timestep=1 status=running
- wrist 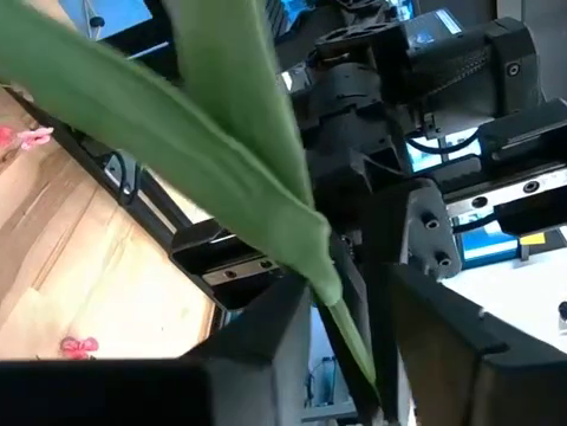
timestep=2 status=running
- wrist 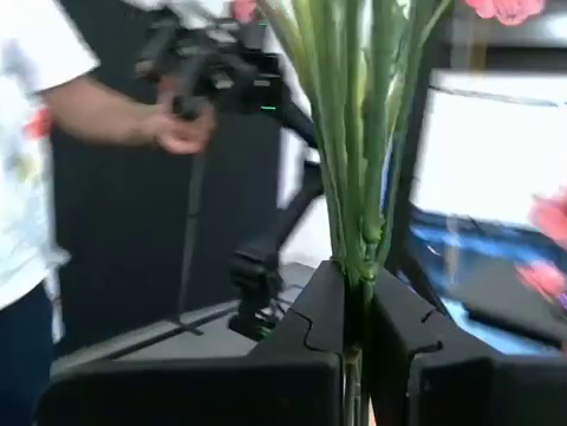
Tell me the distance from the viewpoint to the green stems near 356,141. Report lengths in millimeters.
92
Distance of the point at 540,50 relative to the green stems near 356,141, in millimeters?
3525
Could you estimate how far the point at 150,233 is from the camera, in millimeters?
2101
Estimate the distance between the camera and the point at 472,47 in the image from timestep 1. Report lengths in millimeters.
199
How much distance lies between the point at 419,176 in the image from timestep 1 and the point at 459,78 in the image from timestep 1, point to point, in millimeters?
85
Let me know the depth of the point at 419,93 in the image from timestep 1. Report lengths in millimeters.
212
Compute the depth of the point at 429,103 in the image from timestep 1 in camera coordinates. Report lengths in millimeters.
212
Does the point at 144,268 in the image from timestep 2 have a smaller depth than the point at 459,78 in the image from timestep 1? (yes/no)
no
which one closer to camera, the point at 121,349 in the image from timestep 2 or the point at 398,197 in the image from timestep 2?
point at 398,197 in the image from timestep 2
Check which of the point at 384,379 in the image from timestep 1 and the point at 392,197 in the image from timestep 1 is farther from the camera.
point at 392,197 in the image from timestep 1
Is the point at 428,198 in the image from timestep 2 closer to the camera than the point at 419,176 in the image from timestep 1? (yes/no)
no
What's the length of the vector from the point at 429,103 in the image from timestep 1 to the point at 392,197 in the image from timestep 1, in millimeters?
98
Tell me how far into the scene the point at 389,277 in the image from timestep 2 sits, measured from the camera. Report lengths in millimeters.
92
